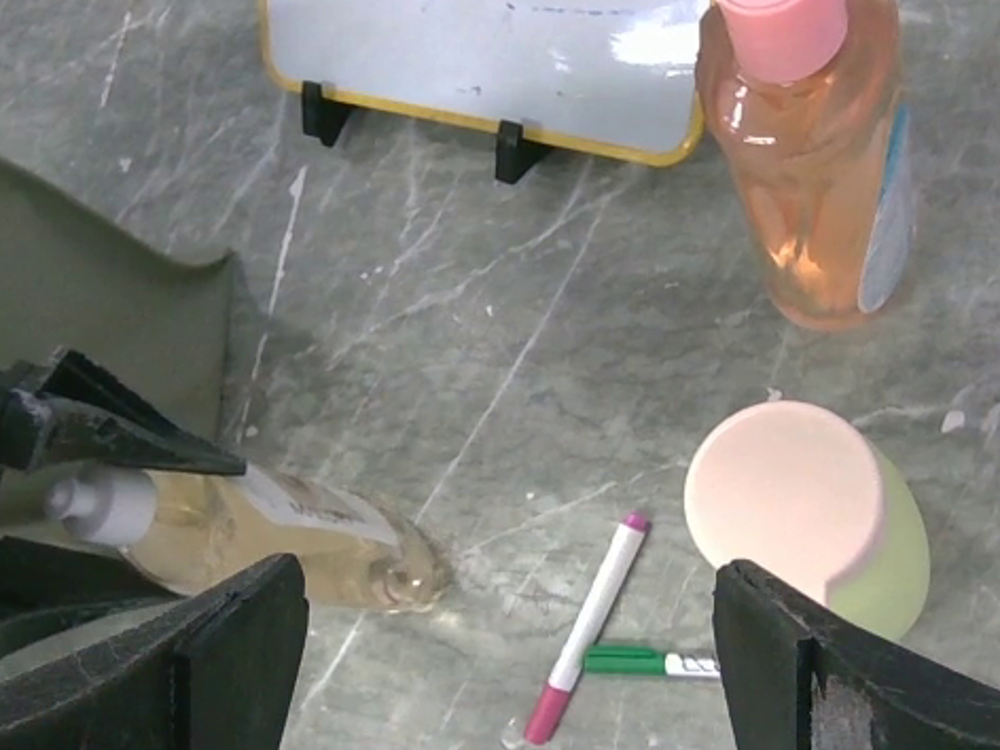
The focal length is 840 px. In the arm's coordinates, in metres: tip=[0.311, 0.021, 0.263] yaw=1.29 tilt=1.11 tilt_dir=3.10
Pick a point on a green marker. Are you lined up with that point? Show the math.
Green marker: pixel (606, 657)
Going straight down, the gripper lands at: (778, 595)
Gap right in the picture ≈ -0.079 m
Gap up in the picture ≈ -0.029 m
Picture right, in the arm's axes = (cos(yaw), sin(yaw)) = (cos(1.29), sin(1.29)) = (0.277, 0.961)
Picture up, in the arm's axes = (-sin(yaw), cos(yaw)) = (-0.961, 0.277)
Move = gap right * picture right + gap up * picture up = -0.079 * (0.277, 0.961) + (-0.029) * (-0.961, 0.277) = (0.006, -0.084) m
New position = tip + move = (0.311, 0.021) + (0.006, -0.084) = (0.317, -0.063) m
Length of the move = sqrt(0.006^2 + (-0.084)^2) = 0.084 m
Lined up (within 0.02 m)? 0.084 >= 0.02, so no
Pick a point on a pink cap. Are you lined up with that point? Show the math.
Pink cap: pixel (782, 11)
Going straight down, the gripper lands at: (778, 595)
Gap right in the picture ≈ 0.043 m
Gap up in the picture ≈ 0.136 m
Picture right, in the arm's axes = (cos(yaw), sin(yaw)) = (cos(1.29), sin(1.29)) = (0.277, 0.961)
Picture up, in the arm's axes = (-sin(yaw), cos(yaw)) = (-0.961, 0.277)
Move = gap right * picture right + gap up * picture up = 0.043 * (0.277, 0.961) + 0.136 * (-0.961, 0.277) = (-0.119, 0.079) m
New position = tip + move = (0.311, 0.021) + (-0.119, 0.079) = (0.192, 0.100) m
Length of the move = sqrt((-0.119)^2 + 0.079^2) = 0.143 m
Lined up (within 0.02 m)? 0.143 >= 0.02, so no
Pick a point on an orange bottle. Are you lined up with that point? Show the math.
Orange bottle: pixel (801, 51)
Going straight down, the gripper lands at: (778, 595)
Gap right in the picture ≈ 0.045 m
Gap up in the picture ≈ 0.136 m
Picture right, in the arm's axes = (cos(yaw), sin(yaw)) = (cos(1.29), sin(1.29)) = (0.277, 0.961)
Picture up, in the arm's axes = (-sin(yaw), cos(yaw)) = (-0.961, 0.277)
Move = gap right * picture right + gap up * picture up = 0.045 * (0.277, 0.961) + 0.136 * (-0.961, 0.277) = (-0.118, 0.081) m
New position = tip + move = (0.311, 0.021) + (-0.118, 0.081) = (0.193, 0.102) m
Length of the move = sqrt((-0.118)^2 + 0.081^2) = 0.143 m
Lined up (within 0.02 m)? 0.143 >= 0.02, so no
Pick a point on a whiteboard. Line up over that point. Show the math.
Whiteboard: pixel (575, 54)
Going straight down, the gripper lands at: (778, 595)
Gap right in the picture ≈ -0.077 m
Gap up in the picture ≈ 0.263 m
Picture right, in the arm's axes = (cos(yaw), sin(yaw)) = (cos(1.29), sin(1.29)) = (0.277, 0.961)
Picture up, in the arm's axes = (-sin(yaw), cos(yaw)) = (-0.961, 0.277)
Move = gap right * picture right + gap up * picture up = -0.077 * (0.277, 0.961) + 0.263 * (-0.961, 0.277) = (-0.274, -0.001) m
New position = tip + move = (0.311, 0.021) + (-0.274, -0.001) = (0.037, 0.020) m
Length of the move = sqrt((-0.274)^2 + (-0.001)^2) = 0.274 m
Lined up already (within 0.02 m)? 0.274 >= 0.02, so no
